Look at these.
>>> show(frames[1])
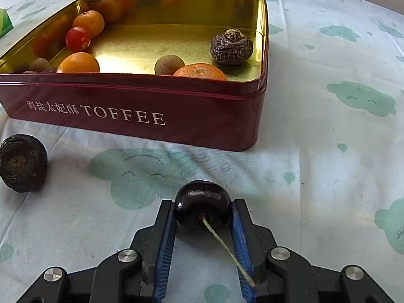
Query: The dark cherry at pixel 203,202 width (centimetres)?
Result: 2.7 centimetres
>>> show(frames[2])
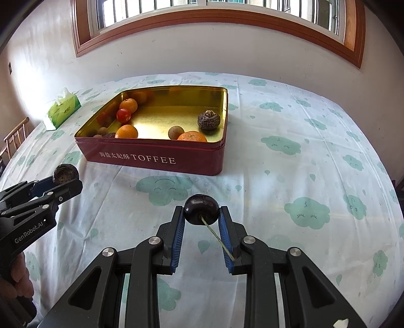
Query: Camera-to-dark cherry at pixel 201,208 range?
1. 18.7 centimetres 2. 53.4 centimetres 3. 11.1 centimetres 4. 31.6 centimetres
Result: 3.
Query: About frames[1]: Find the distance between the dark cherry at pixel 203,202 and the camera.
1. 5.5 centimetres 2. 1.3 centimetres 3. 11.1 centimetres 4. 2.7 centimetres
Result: 3.
